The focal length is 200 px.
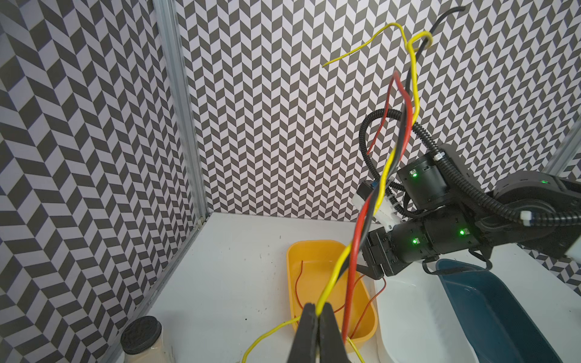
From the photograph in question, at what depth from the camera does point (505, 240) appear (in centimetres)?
23.2

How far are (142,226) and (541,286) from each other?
106.8cm

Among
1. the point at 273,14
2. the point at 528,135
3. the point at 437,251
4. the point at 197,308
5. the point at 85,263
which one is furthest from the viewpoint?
the point at 528,135

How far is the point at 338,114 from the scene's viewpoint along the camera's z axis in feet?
1.876

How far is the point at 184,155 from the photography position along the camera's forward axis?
0.590m

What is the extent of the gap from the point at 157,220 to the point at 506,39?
0.945m

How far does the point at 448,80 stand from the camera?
1.766ft

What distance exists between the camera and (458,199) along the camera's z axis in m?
0.247

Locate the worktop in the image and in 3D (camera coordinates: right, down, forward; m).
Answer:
(235, 276), at (-0.188, 0.174, 0.491)

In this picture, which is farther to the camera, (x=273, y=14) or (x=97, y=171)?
(x=273, y=14)

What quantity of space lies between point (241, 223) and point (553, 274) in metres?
1.044

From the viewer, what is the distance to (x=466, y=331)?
0.456m

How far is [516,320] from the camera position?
45.4cm

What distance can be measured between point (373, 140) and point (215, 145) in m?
0.462

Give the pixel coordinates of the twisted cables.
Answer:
[354,251]

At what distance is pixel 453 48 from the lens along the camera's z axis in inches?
19.79

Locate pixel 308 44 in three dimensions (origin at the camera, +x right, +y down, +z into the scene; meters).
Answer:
(-0.010, -0.349, 0.489)

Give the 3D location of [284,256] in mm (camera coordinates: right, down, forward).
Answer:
(-80, 153, 574)
